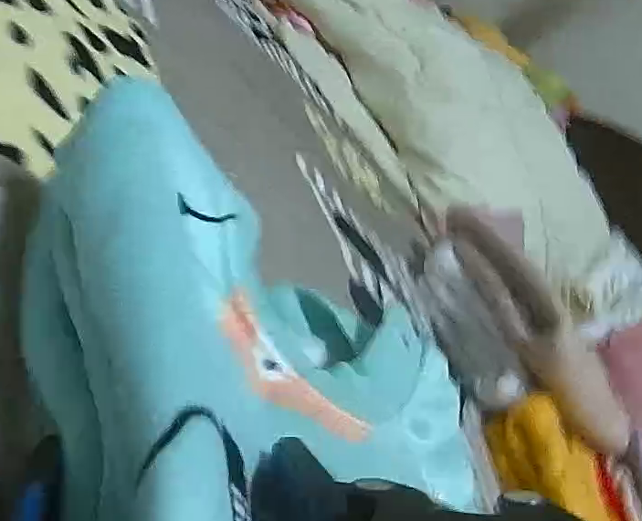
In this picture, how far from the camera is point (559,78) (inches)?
It's roughly 63.3 inches from the lens.
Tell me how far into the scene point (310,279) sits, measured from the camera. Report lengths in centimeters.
38.9 centimeters from the camera.
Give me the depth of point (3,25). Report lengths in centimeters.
26.1 centimeters, roughly.
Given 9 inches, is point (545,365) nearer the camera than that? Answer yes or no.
no
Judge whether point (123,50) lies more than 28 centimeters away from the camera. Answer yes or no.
yes
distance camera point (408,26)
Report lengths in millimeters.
The depth is 987 millimeters.
